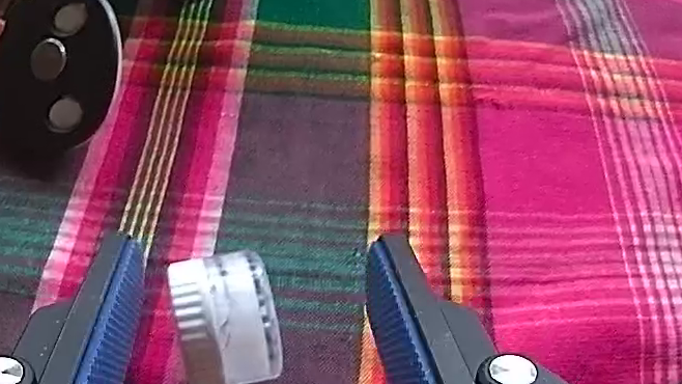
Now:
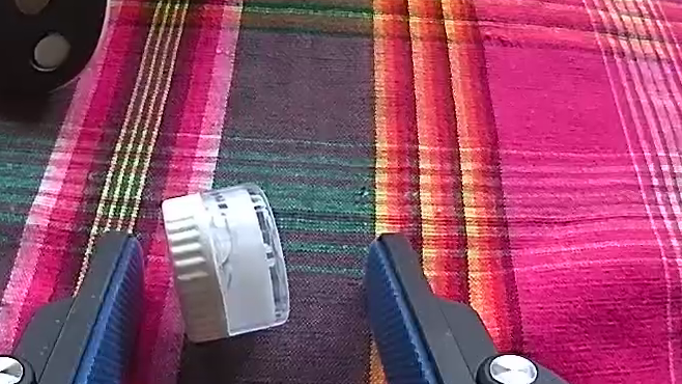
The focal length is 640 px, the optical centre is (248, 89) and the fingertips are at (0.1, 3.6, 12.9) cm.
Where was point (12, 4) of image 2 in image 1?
[29, 69]
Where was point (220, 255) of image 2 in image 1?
[219, 317]
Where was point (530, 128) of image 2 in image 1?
[517, 190]
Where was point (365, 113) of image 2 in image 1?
[360, 177]
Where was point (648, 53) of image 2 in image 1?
[637, 112]
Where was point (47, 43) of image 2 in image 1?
[61, 105]
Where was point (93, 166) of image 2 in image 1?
[105, 224]
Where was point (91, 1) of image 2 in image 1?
[103, 67]
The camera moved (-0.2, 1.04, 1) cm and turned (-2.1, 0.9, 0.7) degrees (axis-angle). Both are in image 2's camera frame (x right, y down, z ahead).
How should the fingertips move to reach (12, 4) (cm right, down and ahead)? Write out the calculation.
Same point in image 1: (29, 69)
Lens distortion: significant, but it mostly cancels in the depth
With the camera's turn undone = (29, 69) rotated by (2.1, -0.9, -0.7) degrees = (17, 48)
Disparity in y = 48 - 4 = 44 px
Pixels from centre = 48 - 89 = -41 px
Depth = (focal length × move down - pixels from centre × move ahead) / disparity = (640 × 1.04 - (-41) × 1) / 44 = (665.6 - (-41)) / 44 = 706.6 / 44 = 16.1 cm
Right of the camera ≈ -6.3 cm
Down from the camera ≈ -2.2 cm
From the fingertips = (right, down, depth) - fingertips = (-6.3, -2.2, 16.1) - (0.1, 3.6, 12.9) = (-6.4, -5.8, 3.2) cm
If I closed now, would that point be between the fingertips? no
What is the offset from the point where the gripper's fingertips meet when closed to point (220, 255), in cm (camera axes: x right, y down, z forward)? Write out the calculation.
Same point in image 1: (219, 317)
Lens distortion: too large to triangulate
Depth ≈ 10.2 cm
Right of the camera = (x - centre x) × depth / focal length = (220 - 248) × 10.2 / 640 = -0.4 cm
Down from the camera = (y - centre y) × depth / focal length = (255 - 89) × 10.2 / 640 = 2.6 cm
From the fingertips = (right, down, depth) - fingertips = (-0.4, 2.6, 10.2) - (0.1, 3.6, 12.9) = (-0.5, -1.0, -2.7) cm
If I closed now, would that point be between the fingertips? maybe
